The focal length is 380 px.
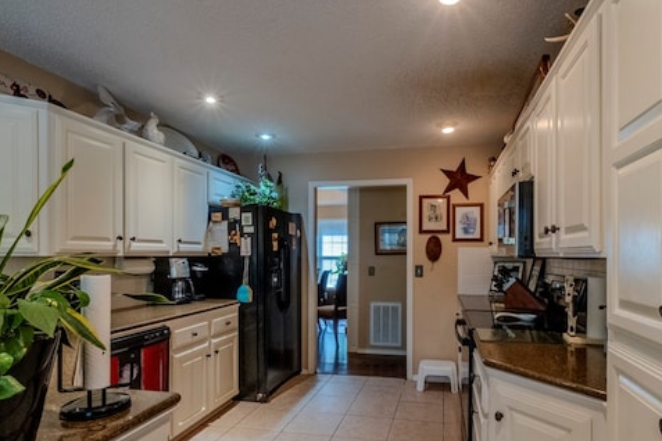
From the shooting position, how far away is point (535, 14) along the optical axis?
178cm

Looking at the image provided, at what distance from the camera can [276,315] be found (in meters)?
3.68

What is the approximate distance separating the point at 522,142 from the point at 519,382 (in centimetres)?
156

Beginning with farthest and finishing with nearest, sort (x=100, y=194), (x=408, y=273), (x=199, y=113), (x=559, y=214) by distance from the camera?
(x=408, y=273)
(x=199, y=113)
(x=100, y=194)
(x=559, y=214)

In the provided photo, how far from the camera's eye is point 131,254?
281cm

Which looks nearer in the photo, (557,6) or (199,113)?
(557,6)

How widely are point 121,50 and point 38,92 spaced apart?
0.65 metres

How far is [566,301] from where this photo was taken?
1.73 meters

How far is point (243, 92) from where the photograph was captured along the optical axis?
2.81m

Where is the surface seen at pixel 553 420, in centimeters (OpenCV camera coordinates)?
(73, 66, 114)

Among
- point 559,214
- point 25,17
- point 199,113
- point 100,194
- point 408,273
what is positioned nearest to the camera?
point 559,214

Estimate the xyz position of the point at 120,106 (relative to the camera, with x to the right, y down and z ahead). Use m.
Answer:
(-1.49, -0.80, 3.02)

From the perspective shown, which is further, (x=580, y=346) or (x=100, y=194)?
(x=100, y=194)

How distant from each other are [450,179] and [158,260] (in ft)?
9.24

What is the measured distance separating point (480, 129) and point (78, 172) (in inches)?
119

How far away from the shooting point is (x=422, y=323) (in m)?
3.88

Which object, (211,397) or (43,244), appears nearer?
(43,244)

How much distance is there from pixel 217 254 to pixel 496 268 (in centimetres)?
267

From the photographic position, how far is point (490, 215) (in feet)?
12.2

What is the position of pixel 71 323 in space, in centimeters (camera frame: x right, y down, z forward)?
(-54, 22, 86)

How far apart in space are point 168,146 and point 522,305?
3.02m

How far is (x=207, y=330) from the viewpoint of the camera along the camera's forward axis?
303cm

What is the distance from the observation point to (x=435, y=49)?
83.7 inches
